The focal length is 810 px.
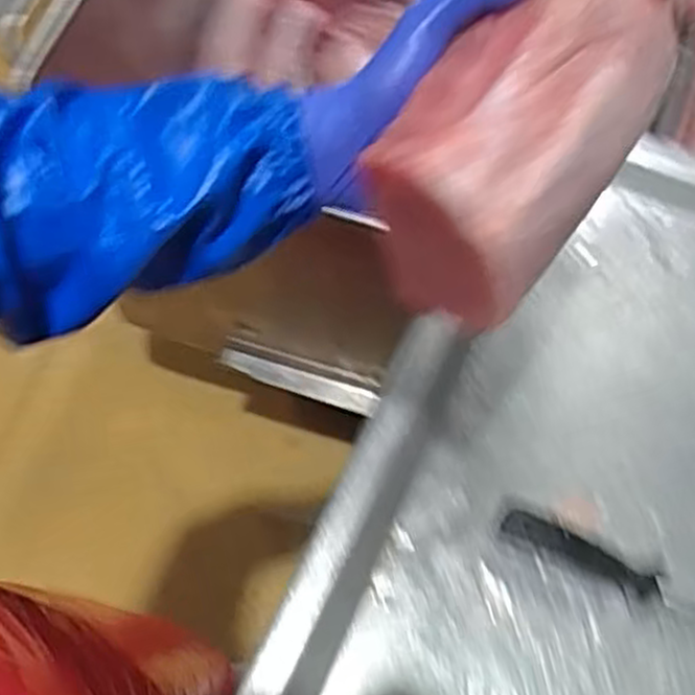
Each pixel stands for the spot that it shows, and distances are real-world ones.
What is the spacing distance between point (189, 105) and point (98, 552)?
1.13 m

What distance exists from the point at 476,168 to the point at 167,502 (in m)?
1.19

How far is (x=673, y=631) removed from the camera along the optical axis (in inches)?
21.14

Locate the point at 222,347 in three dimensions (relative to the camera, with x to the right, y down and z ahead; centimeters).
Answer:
(-19.1, 0.6, 125.4)

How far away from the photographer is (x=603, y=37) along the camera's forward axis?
39.0 centimetres

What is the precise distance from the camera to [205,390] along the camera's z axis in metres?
1.52

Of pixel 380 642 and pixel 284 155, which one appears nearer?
pixel 284 155

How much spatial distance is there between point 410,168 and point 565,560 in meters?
0.33

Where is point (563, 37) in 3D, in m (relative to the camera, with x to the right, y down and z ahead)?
(0.095, -0.132, 0.379)

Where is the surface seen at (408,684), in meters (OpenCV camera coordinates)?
(0.042, 0.233, 0.532)

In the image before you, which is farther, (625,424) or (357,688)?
(625,424)

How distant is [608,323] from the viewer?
65.9 centimetres

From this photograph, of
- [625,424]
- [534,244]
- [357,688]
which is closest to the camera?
[534,244]

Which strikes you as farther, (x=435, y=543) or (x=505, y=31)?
(x=435, y=543)

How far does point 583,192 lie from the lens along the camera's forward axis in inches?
15.76

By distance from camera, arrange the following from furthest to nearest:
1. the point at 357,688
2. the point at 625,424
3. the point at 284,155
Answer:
the point at 625,424
the point at 357,688
the point at 284,155

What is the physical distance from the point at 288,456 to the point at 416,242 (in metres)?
1.10

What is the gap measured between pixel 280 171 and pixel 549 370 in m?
0.31

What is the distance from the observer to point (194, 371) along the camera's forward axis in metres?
1.51

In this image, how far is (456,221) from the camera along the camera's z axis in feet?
1.13

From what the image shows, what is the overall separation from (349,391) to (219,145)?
85.0cm

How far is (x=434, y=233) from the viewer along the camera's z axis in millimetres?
366

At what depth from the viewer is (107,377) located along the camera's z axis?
150.6cm
